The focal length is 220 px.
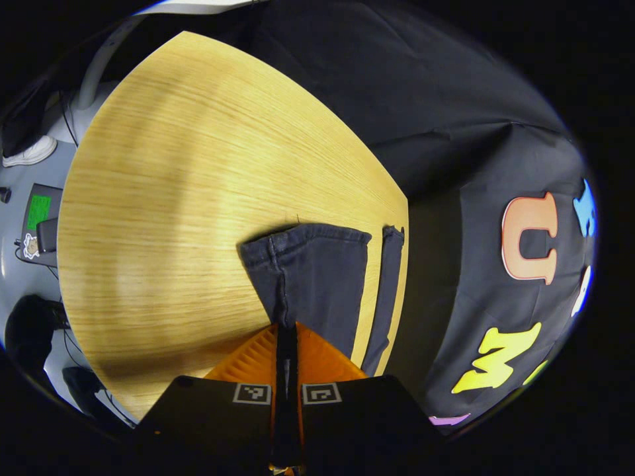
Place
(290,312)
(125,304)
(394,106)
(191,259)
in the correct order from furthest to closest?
(394,106)
(290,312)
(191,259)
(125,304)

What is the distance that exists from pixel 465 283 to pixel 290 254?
0.610 m

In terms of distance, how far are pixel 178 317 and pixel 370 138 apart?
0.731 meters

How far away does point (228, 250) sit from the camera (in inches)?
4.34

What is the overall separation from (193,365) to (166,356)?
0.065 ft

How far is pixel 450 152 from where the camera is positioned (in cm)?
54.5

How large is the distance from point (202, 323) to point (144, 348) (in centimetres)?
3.8

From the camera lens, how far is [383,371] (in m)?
0.632

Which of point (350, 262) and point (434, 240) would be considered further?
point (434, 240)

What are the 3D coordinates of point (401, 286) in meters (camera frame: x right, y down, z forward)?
(0.262, 0.165, 0.598)

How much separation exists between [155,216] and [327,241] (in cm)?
14.3

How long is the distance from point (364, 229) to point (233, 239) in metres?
0.209

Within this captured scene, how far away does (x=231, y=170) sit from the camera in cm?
11.0

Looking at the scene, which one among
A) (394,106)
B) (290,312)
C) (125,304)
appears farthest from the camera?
(394,106)

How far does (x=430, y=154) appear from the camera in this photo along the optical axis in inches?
23.03

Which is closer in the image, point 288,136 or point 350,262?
point 288,136

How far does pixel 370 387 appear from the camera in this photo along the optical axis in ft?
0.205

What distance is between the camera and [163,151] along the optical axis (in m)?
0.074

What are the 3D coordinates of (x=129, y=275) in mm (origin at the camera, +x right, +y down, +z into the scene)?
(-80, 18, 63)

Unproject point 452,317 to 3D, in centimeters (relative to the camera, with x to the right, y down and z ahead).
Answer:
(43.0, 27.0, 52.0)

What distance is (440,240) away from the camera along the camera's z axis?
1.918 feet

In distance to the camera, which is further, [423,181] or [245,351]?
[423,181]

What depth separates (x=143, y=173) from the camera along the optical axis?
0.221 feet
